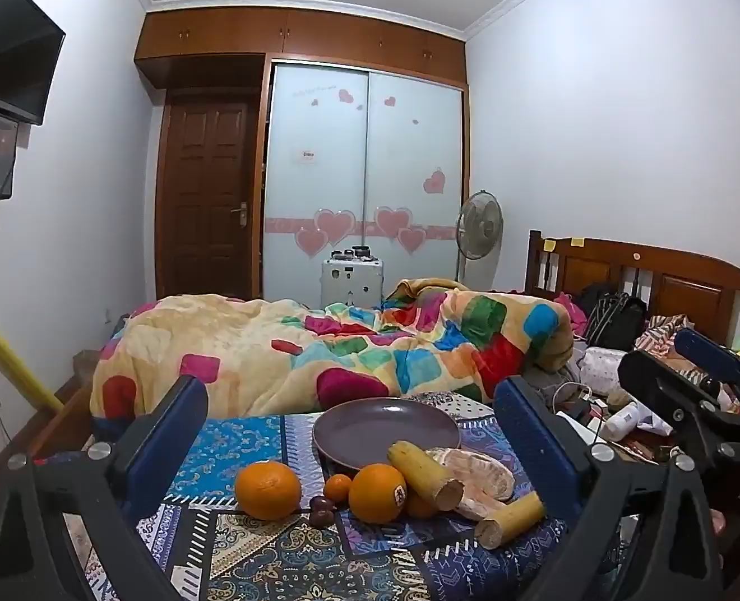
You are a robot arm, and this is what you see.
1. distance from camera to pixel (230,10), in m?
1.658 m
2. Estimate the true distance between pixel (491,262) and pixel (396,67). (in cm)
157.6 cm
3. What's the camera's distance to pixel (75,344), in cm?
131.8 cm
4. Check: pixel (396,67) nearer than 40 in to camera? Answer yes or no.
no
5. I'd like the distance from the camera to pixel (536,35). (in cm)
145.6 cm
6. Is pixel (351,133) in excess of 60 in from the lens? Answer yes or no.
yes
